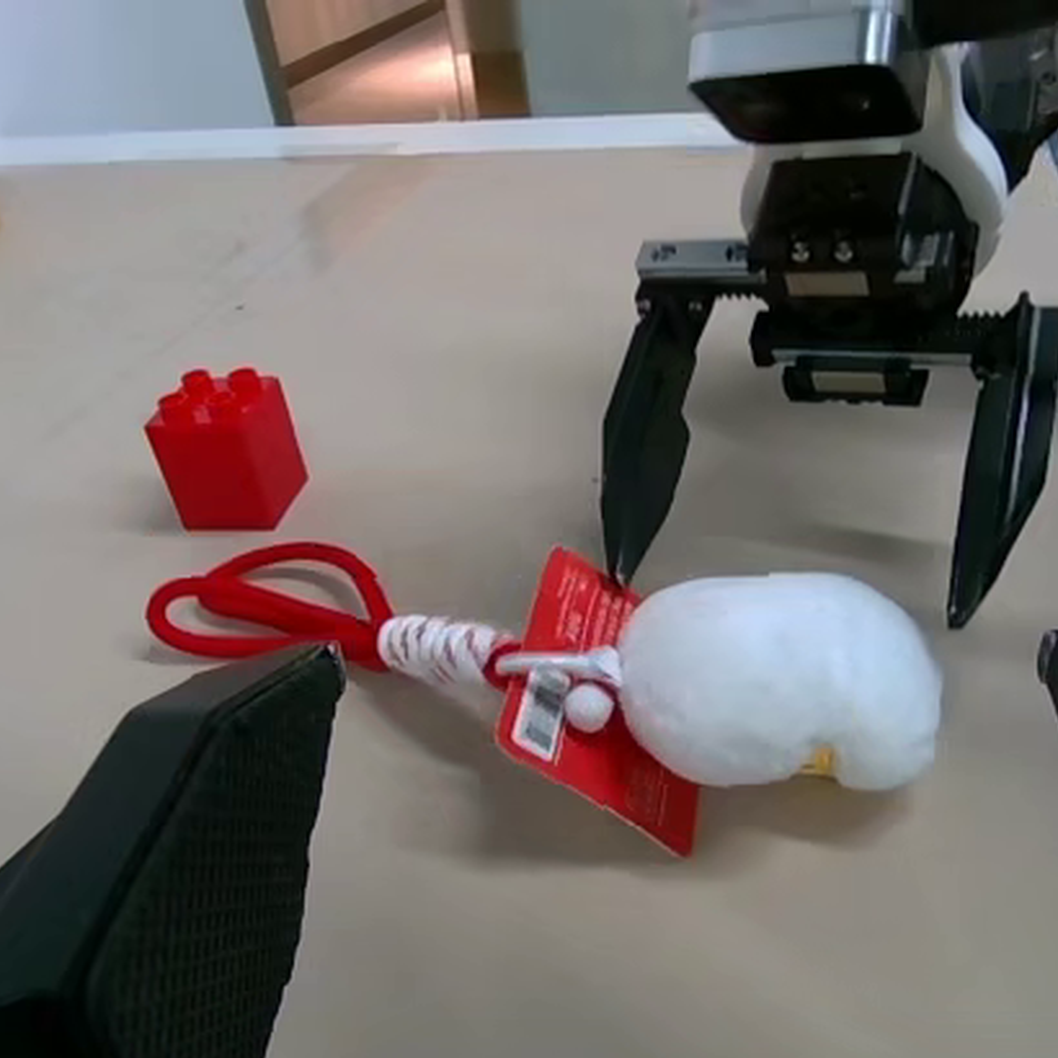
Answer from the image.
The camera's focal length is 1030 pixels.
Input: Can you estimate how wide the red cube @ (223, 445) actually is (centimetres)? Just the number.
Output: 4.2
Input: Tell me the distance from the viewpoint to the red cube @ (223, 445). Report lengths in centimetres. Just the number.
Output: 29.3
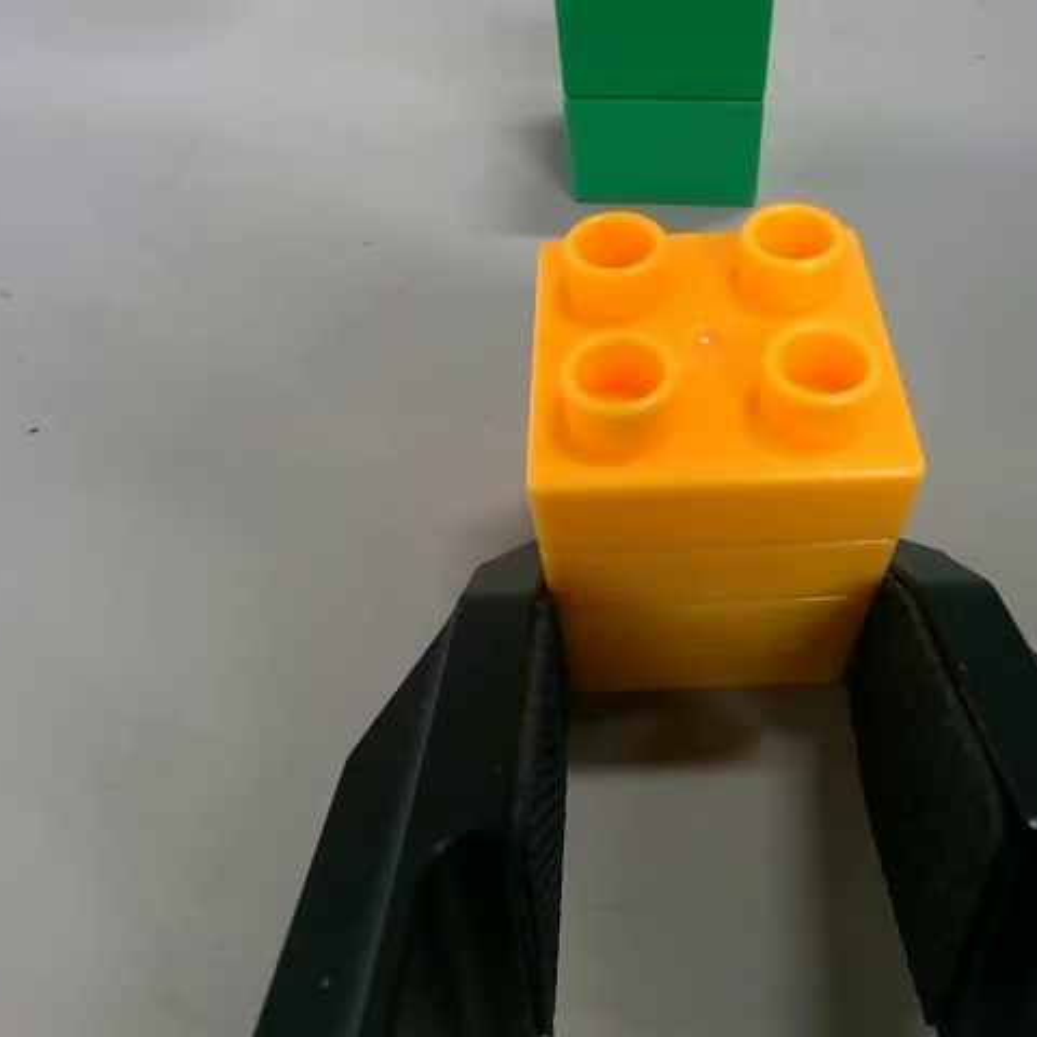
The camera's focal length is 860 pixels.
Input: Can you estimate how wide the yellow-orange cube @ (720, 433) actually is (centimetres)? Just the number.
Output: 3.3
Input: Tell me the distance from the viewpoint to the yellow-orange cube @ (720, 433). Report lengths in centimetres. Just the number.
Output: 7.5
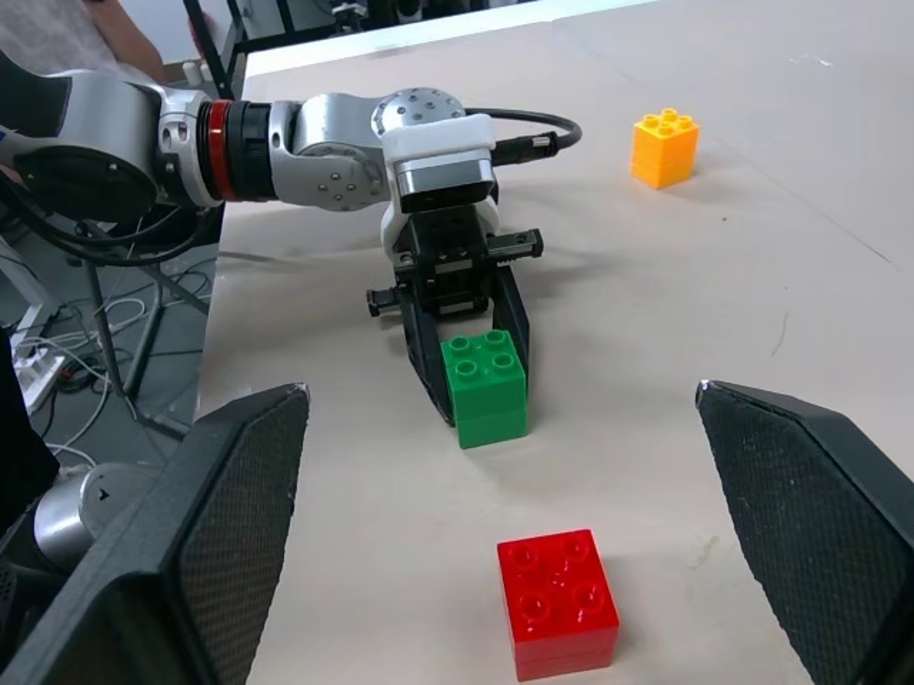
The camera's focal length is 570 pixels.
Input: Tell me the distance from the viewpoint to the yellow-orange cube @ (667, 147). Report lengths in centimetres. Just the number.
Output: 37.4
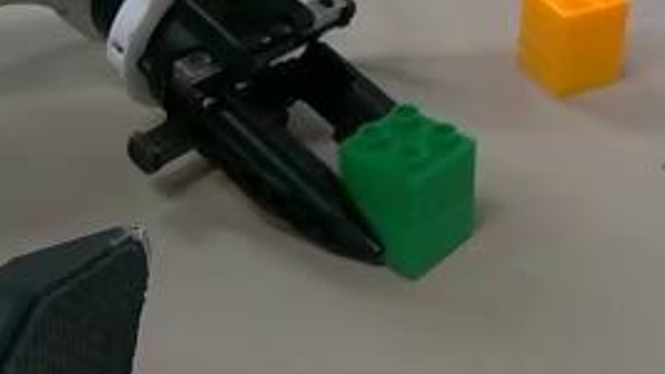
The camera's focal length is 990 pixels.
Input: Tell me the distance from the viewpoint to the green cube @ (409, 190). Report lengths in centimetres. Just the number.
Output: 29.0
